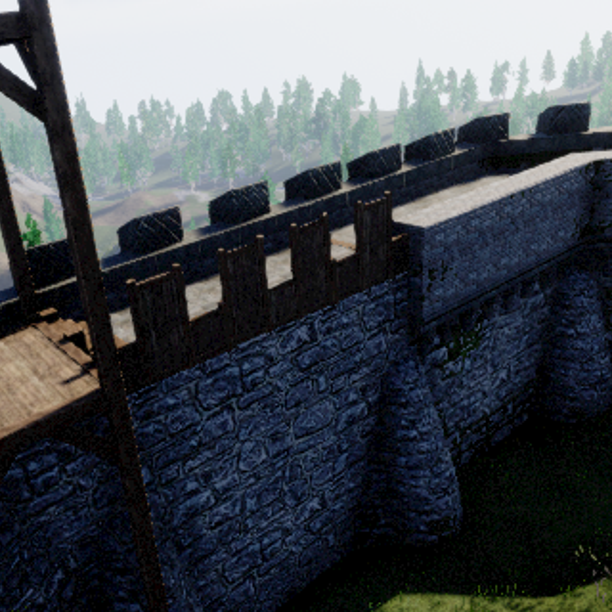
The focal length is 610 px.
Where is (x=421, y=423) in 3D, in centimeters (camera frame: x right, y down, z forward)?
(293, 313, 1726)

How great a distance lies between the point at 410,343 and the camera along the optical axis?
688 inches

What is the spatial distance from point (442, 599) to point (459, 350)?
678 cm

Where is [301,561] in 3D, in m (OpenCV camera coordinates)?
(-0.24, 6.81, 16.75)

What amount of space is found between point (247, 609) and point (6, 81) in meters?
13.7

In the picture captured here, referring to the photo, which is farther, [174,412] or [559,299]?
[559,299]

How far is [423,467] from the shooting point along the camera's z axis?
17.4 meters

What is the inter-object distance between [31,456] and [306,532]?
853 centimetres

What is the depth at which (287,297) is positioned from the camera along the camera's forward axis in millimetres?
13694

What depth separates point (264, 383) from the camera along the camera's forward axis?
1400 cm

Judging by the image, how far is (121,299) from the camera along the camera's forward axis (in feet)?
48.3

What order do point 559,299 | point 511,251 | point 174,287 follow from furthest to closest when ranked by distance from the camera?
point 559,299, point 511,251, point 174,287

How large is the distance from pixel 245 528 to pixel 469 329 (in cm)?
865

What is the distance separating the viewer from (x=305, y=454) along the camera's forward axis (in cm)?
1565

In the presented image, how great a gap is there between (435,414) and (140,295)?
974 cm

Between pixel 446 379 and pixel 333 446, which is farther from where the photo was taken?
pixel 446 379

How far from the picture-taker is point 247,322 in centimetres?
1307

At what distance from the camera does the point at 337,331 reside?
15244 mm

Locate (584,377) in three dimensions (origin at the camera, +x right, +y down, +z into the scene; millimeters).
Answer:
(8886, 2335, 22218)

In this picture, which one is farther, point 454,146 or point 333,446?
point 454,146

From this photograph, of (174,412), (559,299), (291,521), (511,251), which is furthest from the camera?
(559,299)

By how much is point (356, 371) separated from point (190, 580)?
6447 mm

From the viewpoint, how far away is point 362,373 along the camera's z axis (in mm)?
16366
